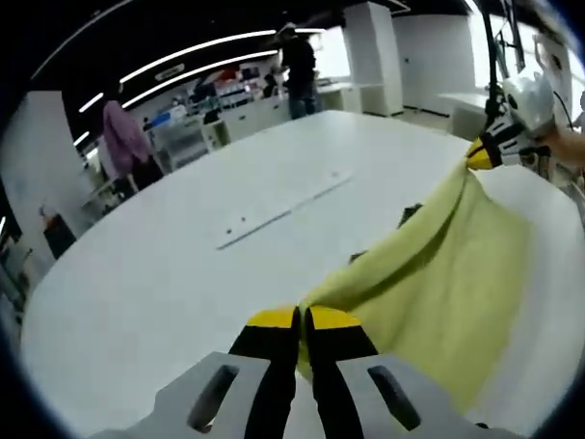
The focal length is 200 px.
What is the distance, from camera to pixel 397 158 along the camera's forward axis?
404mm

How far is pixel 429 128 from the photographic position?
0.539 meters

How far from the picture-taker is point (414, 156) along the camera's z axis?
399 mm

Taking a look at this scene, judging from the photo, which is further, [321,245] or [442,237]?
[321,245]

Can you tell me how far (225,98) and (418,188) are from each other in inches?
236.77

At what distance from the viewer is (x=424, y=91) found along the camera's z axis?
3.132m

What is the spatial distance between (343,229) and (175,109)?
252.49 inches

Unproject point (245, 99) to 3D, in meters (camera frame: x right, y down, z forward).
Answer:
(-1.328, -3.265, 4.827)

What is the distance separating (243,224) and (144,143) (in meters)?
1.483

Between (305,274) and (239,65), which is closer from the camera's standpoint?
(305,274)

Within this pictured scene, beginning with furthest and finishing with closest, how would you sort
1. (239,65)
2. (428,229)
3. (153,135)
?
(239,65), (153,135), (428,229)

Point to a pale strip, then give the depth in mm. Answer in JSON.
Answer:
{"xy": [283, 209], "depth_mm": 340}

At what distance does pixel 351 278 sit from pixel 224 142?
7.207ft

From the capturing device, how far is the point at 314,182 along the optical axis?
387 mm

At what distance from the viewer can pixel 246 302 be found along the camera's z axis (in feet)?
0.713

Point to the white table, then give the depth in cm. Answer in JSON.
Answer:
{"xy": [177, 281], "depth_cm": 26.1}

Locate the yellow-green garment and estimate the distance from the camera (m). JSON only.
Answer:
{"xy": [438, 281], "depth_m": 0.153}

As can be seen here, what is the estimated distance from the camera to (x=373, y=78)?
128.32 inches

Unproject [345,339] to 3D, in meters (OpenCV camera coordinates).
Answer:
(0.022, 0.050, 0.073)

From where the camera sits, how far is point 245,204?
0.382 meters
